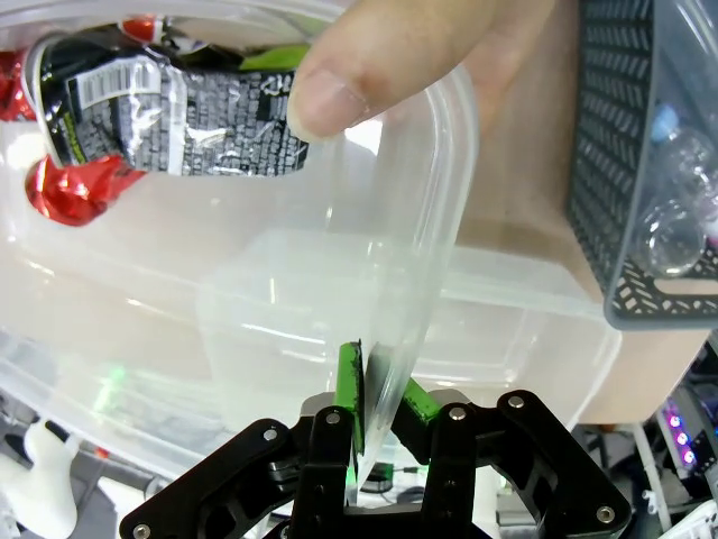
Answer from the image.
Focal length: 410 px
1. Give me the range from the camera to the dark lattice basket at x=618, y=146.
200 millimetres.
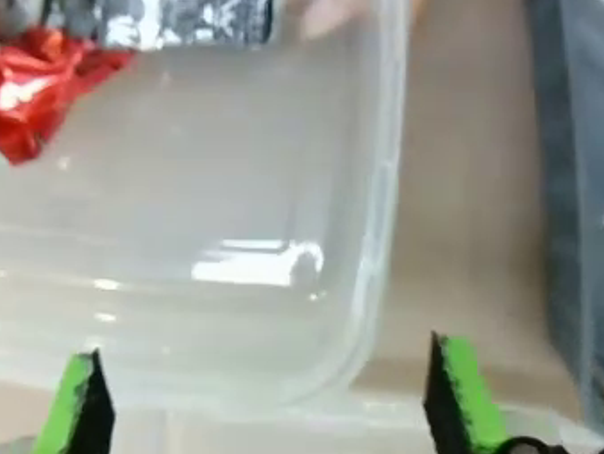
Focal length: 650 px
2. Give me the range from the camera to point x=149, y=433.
457 millimetres.
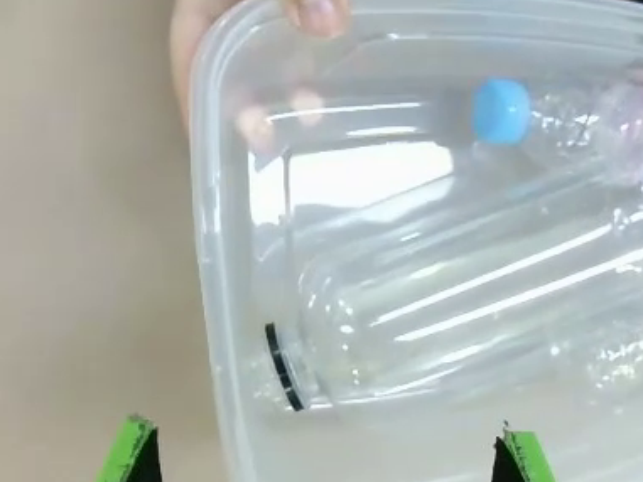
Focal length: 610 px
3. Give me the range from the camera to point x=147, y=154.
362 millimetres.
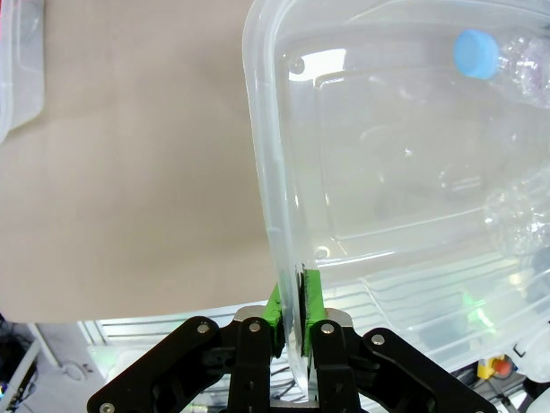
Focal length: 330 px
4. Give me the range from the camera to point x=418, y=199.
306 millimetres.
